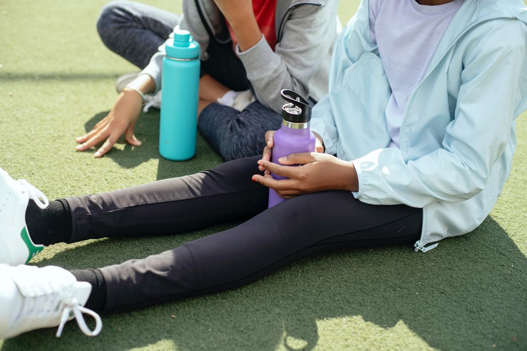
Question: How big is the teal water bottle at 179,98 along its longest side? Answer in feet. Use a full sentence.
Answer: The overall length of the teal water bottle at 179,98 works out to 0.9 feet.

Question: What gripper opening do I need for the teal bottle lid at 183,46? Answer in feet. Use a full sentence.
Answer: For the teal bottle lid at 183,46, the width is 0.2 feet.

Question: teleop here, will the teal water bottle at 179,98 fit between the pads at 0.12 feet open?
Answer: no

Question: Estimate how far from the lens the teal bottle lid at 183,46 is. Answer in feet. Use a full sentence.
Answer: The camera sees the teal bottle lid at 183,46 at a depth of 5.2 feet.

